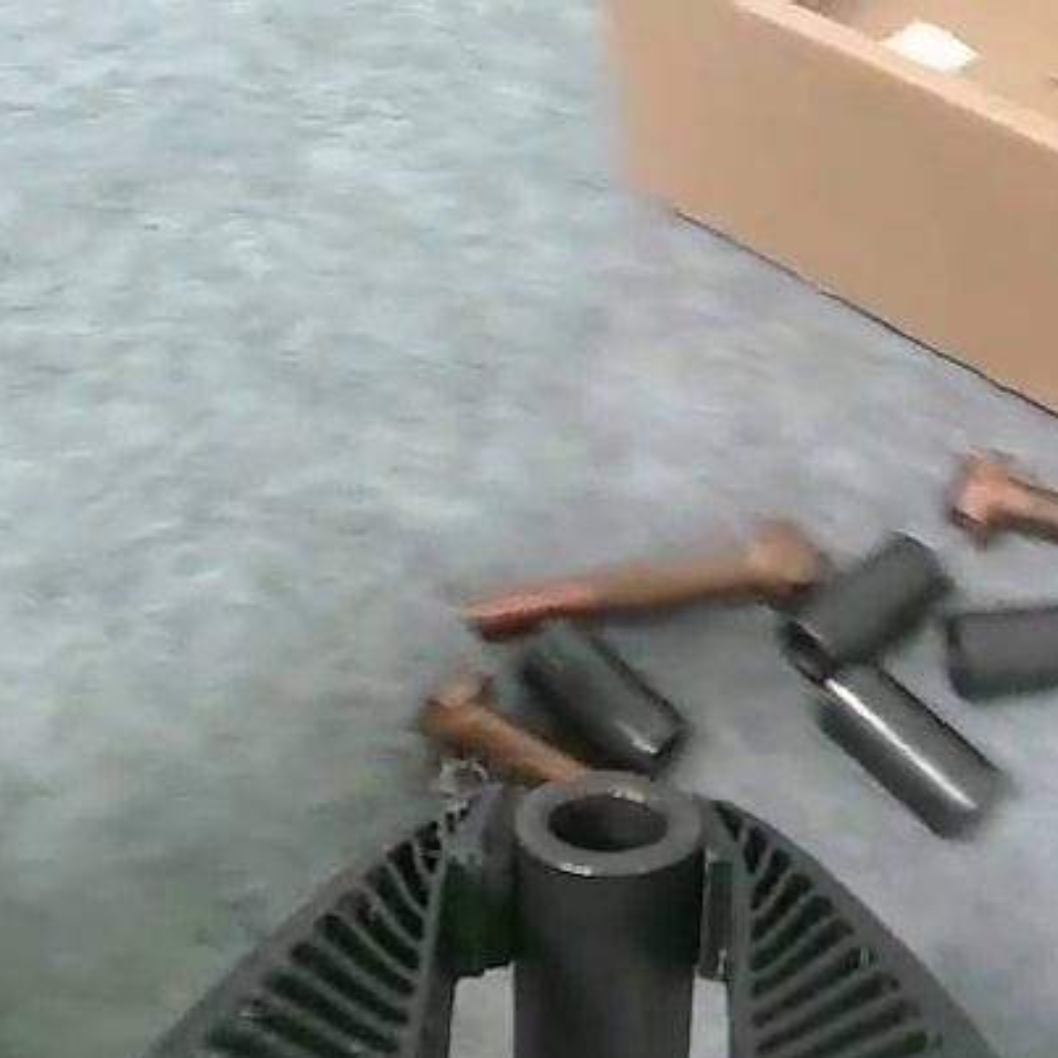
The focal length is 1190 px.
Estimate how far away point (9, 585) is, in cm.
25.9
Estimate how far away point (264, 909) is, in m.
0.227
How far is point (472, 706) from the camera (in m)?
0.233
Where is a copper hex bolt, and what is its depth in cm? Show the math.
Location: (775, 564)
Edges: (485, 638), (816, 549)
Size in the image = sqrt((816 - 485)^2 + (638 - 549)^2) = 343 px
Real size: about 7.3 cm
Depth = focal length * real size / size in the image = 1190 * 7.3 / 343 = 25.3 cm
